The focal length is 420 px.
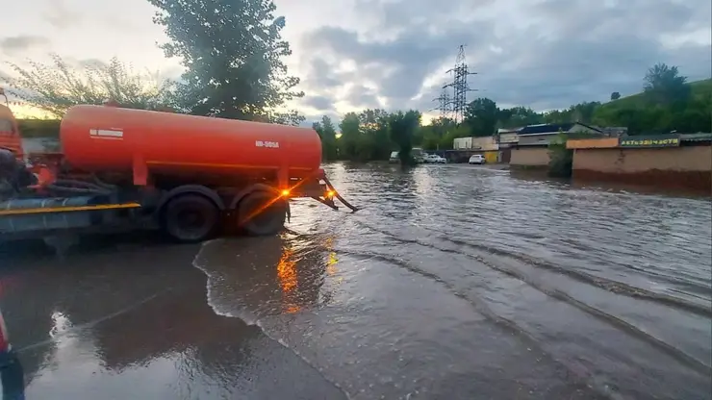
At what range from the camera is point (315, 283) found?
6.07m

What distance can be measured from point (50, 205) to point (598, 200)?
18405 mm

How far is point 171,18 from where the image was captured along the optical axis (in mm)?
16922

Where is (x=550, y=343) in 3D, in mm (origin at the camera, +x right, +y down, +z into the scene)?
(2015, 1488, 4324)

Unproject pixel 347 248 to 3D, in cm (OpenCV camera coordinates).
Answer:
(-16, 97, 832)

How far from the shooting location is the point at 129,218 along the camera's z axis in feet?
25.1

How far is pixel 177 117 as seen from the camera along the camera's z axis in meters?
8.05

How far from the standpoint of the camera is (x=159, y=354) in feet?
12.6

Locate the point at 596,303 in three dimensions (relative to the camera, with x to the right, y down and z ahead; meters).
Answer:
(3.19, 1.38, 5.56)

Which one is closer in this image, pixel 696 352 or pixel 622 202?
pixel 696 352

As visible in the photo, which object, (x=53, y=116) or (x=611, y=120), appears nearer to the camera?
(x=53, y=116)

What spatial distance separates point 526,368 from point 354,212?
9.58 m

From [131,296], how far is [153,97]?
14.7m

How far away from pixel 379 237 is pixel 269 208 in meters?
2.51

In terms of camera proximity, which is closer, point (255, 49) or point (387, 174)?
point (255, 49)

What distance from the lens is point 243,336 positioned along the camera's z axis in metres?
4.27

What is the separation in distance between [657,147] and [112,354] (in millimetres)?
32251

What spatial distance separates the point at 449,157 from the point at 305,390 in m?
70.6

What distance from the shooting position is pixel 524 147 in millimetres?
45281

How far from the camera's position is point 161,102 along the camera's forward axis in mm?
17656

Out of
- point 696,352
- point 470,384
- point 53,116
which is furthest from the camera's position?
point 53,116

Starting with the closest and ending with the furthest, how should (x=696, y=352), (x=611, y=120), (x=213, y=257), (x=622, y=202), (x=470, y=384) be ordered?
(x=470, y=384) < (x=696, y=352) < (x=213, y=257) < (x=622, y=202) < (x=611, y=120)

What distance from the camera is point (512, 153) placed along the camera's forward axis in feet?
154
